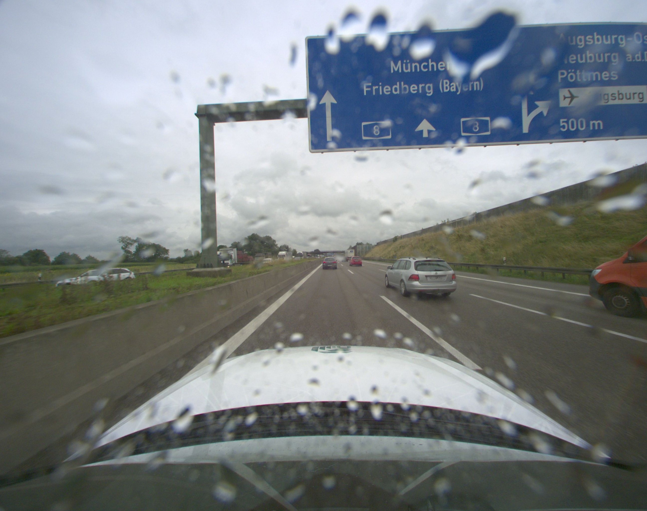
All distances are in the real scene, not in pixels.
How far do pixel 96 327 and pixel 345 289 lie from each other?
9062 mm

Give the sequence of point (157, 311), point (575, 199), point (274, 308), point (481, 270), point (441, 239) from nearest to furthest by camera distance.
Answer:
1. point (157, 311)
2. point (274, 308)
3. point (481, 270)
4. point (575, 199)
5. point (441, 239)

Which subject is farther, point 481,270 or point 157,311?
point 481,270

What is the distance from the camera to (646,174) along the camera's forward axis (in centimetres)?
1920

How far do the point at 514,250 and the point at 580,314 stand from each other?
2093 centimetres

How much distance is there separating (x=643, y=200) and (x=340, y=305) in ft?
80.7

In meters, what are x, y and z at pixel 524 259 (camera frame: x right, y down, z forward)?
(16.61, 0.44, 20.45)

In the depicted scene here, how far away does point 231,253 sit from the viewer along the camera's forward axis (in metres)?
39.8

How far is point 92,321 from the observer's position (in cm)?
257

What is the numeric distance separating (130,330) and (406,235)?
82.4 metres

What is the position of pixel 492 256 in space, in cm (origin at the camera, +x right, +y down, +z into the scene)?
(1734, 22, 2551)

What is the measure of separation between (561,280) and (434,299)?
10.5 m

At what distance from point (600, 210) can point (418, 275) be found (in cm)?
2374

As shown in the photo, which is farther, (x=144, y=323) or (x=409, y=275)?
(x=409, y=275)

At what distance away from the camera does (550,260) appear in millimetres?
18480

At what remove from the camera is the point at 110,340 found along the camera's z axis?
8.95 feet

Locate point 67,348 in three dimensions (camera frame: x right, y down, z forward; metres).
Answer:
(-2.45, 0.88, 2.27)

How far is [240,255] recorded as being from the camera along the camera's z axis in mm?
43708

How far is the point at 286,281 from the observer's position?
42.4 feet

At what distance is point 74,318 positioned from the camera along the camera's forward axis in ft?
8.84

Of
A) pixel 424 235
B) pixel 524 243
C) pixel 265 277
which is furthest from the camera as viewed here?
pixel 424 235

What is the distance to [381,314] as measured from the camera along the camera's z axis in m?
6.31

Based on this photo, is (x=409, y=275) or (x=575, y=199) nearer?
(x=409, y=275)
